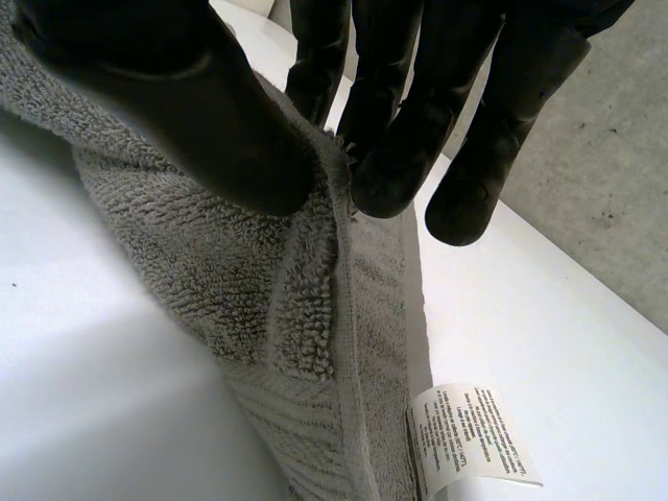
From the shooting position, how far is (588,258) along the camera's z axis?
0.59 metres

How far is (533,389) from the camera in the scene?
28.7 centimetres

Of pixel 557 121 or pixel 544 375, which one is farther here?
pixel 557 121

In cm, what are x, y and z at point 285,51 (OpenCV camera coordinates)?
(-8.0, -34.9, 73.1)

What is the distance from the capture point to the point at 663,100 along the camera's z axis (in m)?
0.52

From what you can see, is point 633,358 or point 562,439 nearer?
point 562,439

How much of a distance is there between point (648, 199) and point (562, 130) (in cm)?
14.7

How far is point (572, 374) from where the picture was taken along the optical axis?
0.33 meters

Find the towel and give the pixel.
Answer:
(313, 312)

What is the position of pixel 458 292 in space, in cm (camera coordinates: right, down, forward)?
(10.7, 3.8, 34.4)

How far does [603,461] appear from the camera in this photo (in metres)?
0.26

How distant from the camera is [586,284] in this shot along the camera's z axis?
54.2cm

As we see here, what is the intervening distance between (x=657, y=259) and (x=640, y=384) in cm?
25.3

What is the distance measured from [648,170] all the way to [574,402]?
1.328 feet

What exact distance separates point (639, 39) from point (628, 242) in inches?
10.51

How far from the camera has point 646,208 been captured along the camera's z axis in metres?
0.55

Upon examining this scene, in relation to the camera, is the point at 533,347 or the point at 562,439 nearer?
the point at 562,439

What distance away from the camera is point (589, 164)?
1.907ft

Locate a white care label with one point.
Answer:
(470,437)
